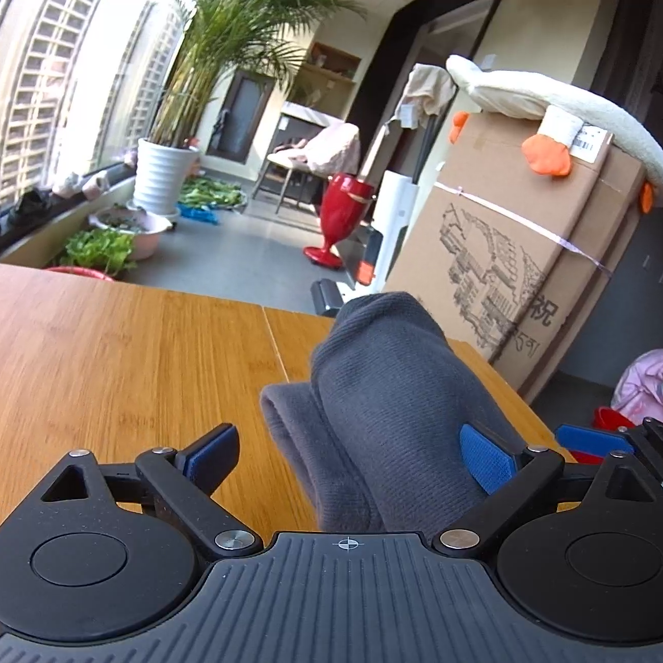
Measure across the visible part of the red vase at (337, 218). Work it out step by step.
Actual span: about 51.6 cm
Edges: (318, 264), (356, 177)
Span in the image = sqrt((356 - 318)^2 + (264 - 177)^2) = 95 px
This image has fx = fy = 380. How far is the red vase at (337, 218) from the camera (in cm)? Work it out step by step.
Depth = focal length * actual span / span in the image = 380 * 51.6 / 95 = 206.4 cm
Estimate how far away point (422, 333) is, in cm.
18.6
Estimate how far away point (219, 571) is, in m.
0.051
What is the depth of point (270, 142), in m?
3.230
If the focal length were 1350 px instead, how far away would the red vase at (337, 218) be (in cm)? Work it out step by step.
Depth = focal length * actual span / span in the image = 1350 * 51.6 / 95 = 733.3 cm
